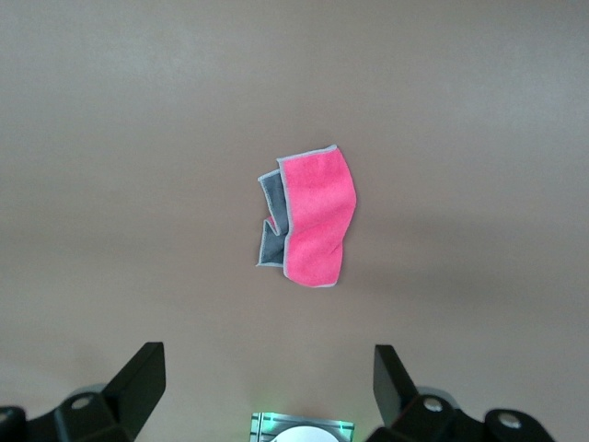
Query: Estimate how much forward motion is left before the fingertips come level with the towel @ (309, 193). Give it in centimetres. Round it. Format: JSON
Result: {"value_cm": 39}
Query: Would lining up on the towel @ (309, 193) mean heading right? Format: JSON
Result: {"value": true}
